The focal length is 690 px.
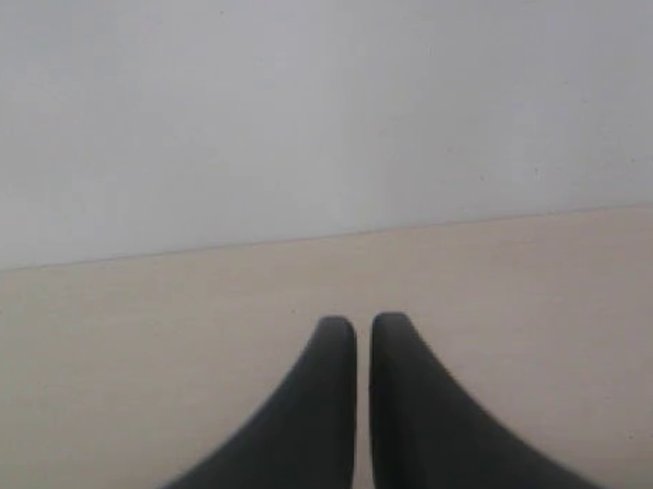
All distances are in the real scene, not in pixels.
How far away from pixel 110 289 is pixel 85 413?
0.178 meters

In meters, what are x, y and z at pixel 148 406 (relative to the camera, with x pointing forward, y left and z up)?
(0.487, 0.120, -0.109)

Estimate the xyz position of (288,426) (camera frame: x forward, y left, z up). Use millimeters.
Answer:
(87, 5, -22)

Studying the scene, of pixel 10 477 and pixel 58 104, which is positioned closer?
pixel 10 477

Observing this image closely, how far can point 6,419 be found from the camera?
1.624 feet

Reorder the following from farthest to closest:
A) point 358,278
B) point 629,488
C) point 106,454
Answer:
1. point 358,278
2. point 106,454
3. point 629,488

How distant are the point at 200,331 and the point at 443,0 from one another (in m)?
0.343

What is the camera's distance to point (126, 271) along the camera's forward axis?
0.680 m

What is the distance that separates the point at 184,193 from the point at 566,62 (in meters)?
0.377

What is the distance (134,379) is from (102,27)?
304 millimetres

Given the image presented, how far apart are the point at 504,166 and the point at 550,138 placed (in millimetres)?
50

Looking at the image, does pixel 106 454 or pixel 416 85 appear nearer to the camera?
pixel 106 454

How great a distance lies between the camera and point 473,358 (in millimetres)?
488

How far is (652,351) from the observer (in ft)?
1.544

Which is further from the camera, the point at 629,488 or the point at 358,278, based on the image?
the point at 358,278

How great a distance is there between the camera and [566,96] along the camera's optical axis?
620 mm

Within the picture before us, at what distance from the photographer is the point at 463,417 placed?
8.6 centimetres

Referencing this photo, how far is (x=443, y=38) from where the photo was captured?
599 millimetres

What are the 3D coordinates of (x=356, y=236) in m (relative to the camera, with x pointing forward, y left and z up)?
(0.692, -0.030, 0.008)

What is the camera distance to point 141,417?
0.477 metres

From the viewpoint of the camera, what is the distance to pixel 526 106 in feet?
2.053

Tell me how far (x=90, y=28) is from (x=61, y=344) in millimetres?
268

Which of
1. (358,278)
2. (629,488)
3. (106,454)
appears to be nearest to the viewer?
(629,488)
